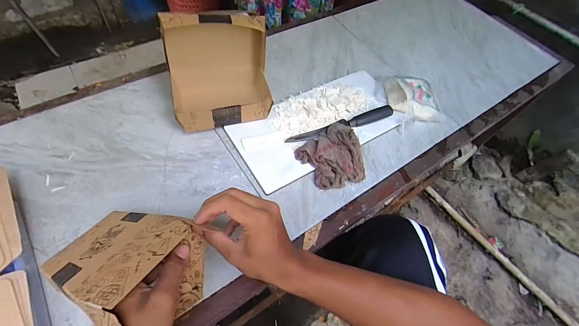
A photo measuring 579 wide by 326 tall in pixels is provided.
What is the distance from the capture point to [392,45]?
0.798 m

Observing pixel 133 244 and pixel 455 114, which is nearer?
pixel 133 244

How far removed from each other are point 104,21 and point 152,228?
1.732 m

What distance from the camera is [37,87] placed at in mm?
1362

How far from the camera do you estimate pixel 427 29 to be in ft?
2.815

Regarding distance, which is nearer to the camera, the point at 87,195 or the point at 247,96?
the point at 87,195

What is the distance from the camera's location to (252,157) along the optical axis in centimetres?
55.9

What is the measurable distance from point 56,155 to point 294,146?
45.1 centimetres

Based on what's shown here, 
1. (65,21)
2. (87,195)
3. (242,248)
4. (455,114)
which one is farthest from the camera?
(65,21)

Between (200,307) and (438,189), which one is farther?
(438,189)

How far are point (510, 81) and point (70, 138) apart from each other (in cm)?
104.3

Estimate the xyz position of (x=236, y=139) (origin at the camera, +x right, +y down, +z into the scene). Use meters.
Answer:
(-0.109, -0.048, 0.580)

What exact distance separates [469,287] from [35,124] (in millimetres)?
1427

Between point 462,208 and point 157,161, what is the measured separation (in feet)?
4.296

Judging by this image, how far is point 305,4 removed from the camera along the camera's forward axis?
92.2 cm

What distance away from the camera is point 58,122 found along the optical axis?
565mm

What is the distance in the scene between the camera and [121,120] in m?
0.583

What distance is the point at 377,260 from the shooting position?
0.414 m

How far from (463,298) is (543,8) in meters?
1.065

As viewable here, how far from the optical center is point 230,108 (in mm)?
536

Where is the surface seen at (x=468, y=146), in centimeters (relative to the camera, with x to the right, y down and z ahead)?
(71.1, -6.5, 111.9)

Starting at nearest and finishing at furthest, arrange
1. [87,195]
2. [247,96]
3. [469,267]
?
[87,195], [247,96], [469,267]

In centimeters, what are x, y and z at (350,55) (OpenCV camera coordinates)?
(16.4, -28.6, 75.6)
